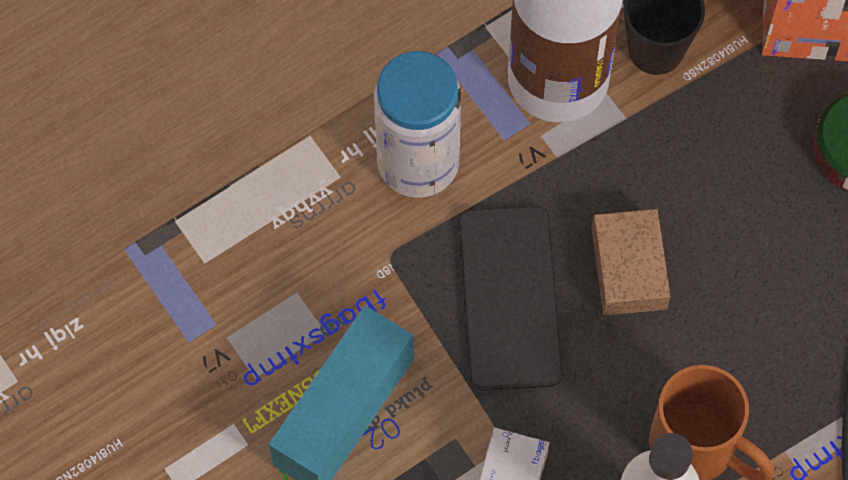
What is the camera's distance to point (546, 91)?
6.673ft

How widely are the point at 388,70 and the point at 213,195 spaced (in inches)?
8.64

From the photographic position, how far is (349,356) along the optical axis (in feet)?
6.38

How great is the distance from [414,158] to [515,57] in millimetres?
129

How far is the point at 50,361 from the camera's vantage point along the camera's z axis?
2.01 metres

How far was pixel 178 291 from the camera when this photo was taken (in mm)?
2032

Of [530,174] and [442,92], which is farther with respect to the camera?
[530,174]

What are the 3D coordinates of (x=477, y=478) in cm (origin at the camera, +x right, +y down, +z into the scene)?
(4.3, 19.3, 197.3)

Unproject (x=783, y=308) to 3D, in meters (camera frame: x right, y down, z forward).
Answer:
(0.299, 0.057, 2.024)

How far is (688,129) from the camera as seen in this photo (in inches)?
82.02

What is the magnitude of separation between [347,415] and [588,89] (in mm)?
349

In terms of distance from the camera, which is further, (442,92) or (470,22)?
(470,22)

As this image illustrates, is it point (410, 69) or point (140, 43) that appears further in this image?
point (140, 43)

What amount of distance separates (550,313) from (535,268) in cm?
4.1

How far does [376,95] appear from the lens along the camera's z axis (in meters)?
1.95

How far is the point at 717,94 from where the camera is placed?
6.874ft

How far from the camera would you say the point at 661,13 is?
2.10 meters
